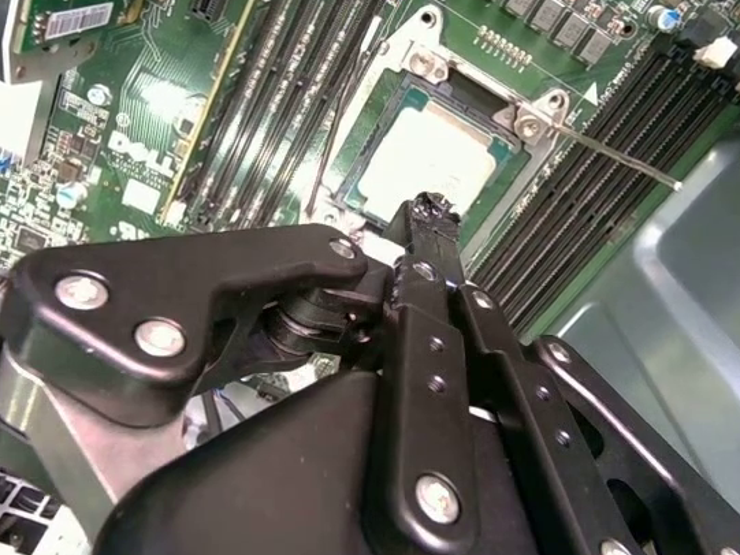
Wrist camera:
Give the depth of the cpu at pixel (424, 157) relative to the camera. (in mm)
I'd say 202 mm.
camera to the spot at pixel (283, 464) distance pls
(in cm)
Maybe 6.6 cm.
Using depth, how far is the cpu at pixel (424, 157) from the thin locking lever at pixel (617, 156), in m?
About 0.072 m.
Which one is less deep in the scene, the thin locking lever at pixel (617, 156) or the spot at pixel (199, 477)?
I'd say the spot at pixel (199, 477).
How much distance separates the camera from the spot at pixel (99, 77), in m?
It's 0.199 m away.
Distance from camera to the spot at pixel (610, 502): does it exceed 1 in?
yes
